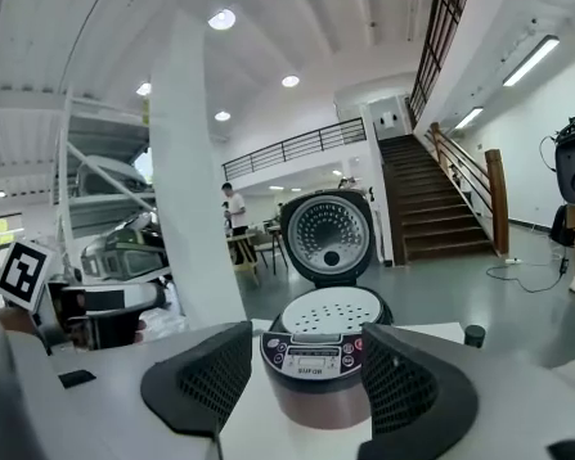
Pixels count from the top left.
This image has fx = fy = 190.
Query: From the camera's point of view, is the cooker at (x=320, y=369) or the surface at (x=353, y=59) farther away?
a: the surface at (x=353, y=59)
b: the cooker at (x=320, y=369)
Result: a
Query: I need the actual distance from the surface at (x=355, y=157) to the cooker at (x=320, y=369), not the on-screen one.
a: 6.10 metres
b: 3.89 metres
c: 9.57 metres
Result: a
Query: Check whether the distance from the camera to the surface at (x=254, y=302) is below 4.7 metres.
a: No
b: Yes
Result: b
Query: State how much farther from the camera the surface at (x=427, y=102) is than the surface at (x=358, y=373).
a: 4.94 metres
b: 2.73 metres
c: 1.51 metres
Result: b
